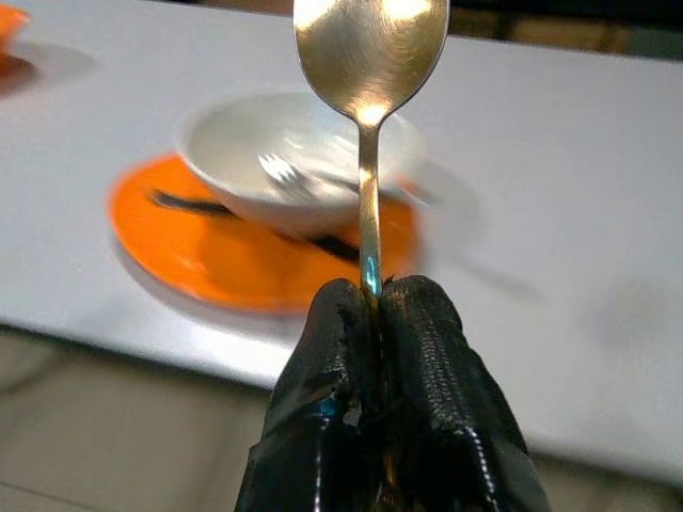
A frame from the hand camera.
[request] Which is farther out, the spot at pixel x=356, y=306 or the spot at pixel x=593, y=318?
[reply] the spot at pixel x=593, y=318
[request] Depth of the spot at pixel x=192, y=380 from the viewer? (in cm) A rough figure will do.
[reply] approx. 23 cm
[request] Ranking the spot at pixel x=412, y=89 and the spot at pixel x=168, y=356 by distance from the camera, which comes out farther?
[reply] the spot at pixel x=168, y=356
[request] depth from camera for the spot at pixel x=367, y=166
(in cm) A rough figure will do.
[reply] approx. 12 cm
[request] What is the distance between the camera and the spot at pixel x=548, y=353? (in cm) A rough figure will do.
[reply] approx. 25 cm
